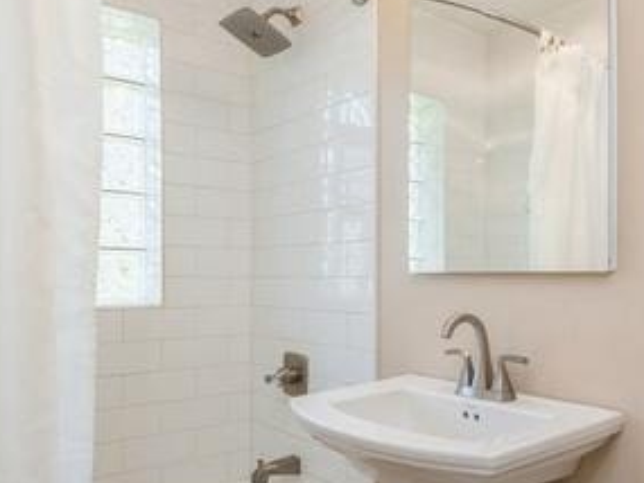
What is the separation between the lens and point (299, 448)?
209cm

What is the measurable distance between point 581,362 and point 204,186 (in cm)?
154

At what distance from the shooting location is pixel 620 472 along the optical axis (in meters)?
1.12

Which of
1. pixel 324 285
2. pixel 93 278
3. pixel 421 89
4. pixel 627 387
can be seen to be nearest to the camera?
pixel 627 387

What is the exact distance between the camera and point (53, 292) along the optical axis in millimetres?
1302

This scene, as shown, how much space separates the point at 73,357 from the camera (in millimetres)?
1353

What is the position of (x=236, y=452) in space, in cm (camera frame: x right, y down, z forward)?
(-31, 82, 234)

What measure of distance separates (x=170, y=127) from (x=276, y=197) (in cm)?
44

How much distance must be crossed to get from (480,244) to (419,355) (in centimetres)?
37

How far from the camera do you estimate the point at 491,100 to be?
1.47 meters

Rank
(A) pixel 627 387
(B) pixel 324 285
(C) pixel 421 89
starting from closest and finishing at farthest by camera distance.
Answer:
(A) pixel 627 387, (C) pixel 421 89, (B) pixel 324 285

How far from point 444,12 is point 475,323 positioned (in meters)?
0.82

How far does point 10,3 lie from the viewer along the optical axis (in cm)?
132

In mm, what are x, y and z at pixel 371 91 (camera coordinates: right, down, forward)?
(162, -433, 1819)

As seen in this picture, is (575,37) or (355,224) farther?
(355,224)

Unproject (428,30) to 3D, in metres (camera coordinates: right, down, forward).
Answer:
(0.30, -0.56, 1.64)

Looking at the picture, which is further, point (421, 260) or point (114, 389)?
point (114, 389)

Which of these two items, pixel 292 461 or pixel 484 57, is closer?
pixel 484 57

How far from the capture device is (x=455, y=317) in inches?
56.7

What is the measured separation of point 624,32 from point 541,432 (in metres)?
0.80

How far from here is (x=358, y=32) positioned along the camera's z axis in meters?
1.90

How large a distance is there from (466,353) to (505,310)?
0.55ft

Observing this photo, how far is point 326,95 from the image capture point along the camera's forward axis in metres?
2.02
